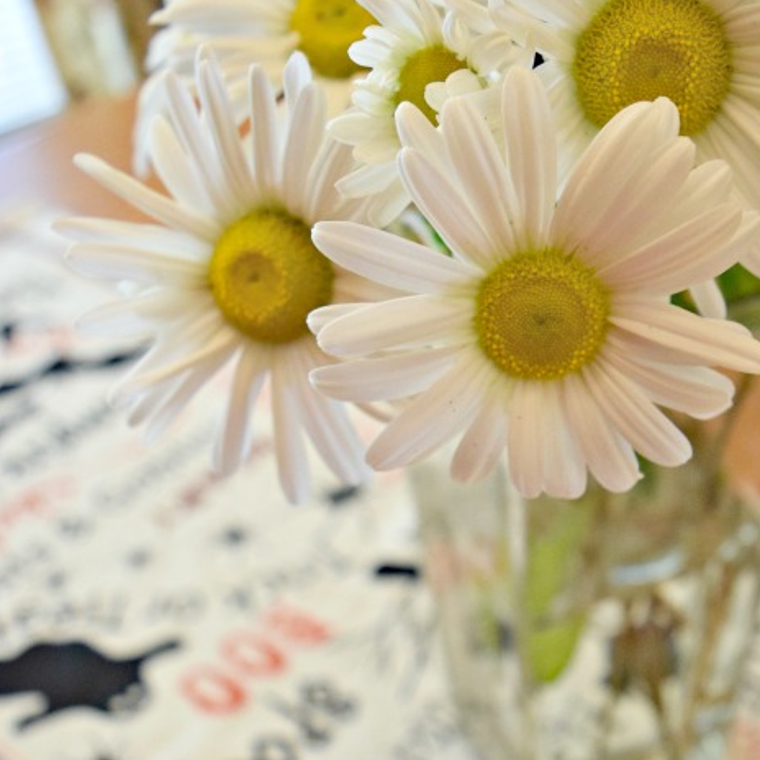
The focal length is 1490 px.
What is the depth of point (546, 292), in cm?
25.7
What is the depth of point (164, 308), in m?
0.28
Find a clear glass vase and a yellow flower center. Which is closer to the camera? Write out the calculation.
Clear glass vase: at (628, 593), depth: about 38.5 cm
Yellow flower center: at (654, 56), depth: about 26.1 cm
Compare the depths: 26.1 < 38.5
Closer: yellow flower center
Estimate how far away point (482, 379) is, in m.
0.26
